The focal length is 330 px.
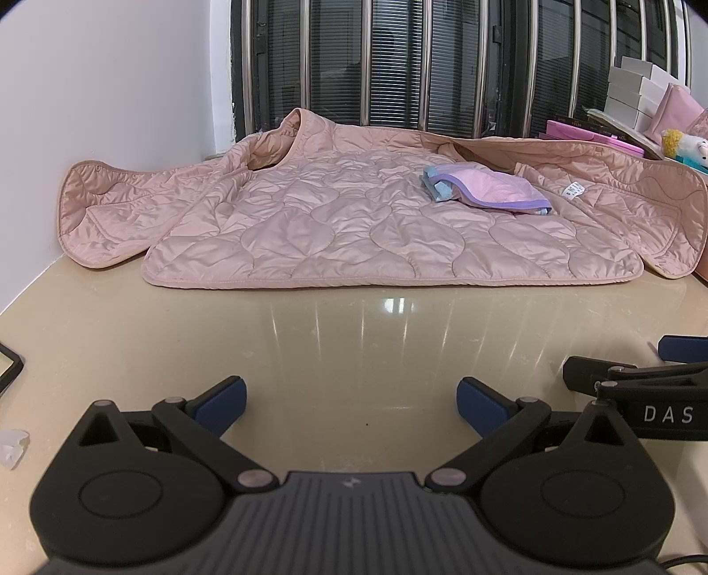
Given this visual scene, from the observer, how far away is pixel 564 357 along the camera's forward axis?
0.581 feet

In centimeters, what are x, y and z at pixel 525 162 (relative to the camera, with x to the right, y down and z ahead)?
(32.7, -26.2, 52.9)

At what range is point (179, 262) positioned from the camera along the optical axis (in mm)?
251

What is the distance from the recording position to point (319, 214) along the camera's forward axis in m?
0.332

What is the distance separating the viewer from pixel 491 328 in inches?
7.90

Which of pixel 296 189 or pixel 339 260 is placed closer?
pixel 339 260

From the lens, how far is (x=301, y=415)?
0.148 meters

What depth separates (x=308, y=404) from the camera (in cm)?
15.4

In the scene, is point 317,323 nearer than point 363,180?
Yes

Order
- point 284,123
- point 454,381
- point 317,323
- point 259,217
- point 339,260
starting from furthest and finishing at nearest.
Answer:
1. point 284,123
2. point 259,217
3. point 339,260
4. point 317,323
5. point 454,381

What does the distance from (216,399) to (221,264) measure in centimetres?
15.9

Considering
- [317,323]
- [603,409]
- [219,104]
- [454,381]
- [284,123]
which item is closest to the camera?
[603,409]

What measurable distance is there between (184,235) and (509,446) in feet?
1.043

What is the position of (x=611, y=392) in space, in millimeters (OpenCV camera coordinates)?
(93, 33, 89)

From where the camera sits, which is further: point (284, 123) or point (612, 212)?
point (284, 123)

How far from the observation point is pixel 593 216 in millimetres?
342

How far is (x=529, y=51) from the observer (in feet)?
1.770

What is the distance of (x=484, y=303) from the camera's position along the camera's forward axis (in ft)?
0.731

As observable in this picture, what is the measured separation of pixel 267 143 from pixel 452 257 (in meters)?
0.441

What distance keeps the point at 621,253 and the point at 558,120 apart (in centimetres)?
56.1

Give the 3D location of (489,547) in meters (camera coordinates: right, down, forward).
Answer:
(0.022, 0.040, 0.039)

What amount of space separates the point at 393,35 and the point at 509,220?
57.5 cm

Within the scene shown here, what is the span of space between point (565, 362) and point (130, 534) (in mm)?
197
